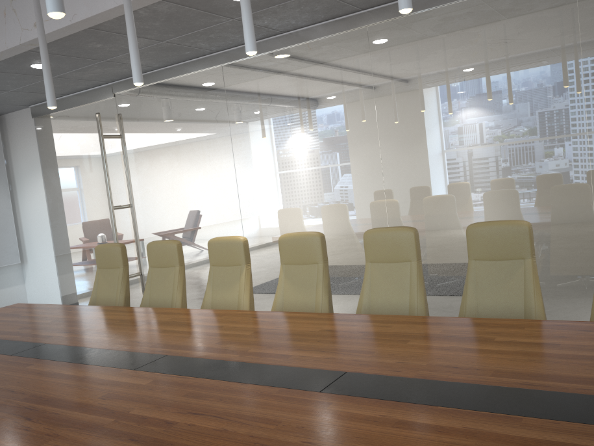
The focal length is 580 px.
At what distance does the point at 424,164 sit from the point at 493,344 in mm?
3226

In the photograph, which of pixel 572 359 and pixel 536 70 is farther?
pixel 536 70

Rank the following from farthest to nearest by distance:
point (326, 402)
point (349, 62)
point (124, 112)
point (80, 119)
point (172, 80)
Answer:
1. point (80, 119)
2. point (124, 112)
3. point (172, 80)
4. point (349, 62)
5. point (326, 402)

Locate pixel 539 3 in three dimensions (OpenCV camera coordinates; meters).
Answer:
(2.18, -1.96, 5.13)

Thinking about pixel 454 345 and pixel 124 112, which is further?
pixel 124 112

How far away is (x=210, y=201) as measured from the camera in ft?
24.7

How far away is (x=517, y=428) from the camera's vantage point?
200 cm

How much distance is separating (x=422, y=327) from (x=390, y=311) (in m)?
0.86

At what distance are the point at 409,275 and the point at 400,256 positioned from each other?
15 centimetres

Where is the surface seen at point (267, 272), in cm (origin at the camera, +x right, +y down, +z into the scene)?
(-36, 61, 718)

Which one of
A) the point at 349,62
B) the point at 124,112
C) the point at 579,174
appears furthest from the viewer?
the point at 124,112

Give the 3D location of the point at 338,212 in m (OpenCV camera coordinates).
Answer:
(0.47, -0.11, 6.52)

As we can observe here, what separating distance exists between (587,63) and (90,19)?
4428mm

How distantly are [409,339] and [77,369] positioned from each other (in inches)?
76.0

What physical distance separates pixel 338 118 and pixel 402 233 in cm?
249

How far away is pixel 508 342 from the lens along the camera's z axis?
2930 mm

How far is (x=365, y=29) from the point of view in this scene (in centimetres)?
606

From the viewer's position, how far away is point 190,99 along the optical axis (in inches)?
295

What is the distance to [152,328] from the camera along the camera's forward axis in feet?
13.7

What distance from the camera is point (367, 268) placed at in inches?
173

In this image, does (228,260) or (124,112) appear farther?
(124,112)

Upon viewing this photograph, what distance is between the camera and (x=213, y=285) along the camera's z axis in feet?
17.2

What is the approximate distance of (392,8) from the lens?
19.2 feet
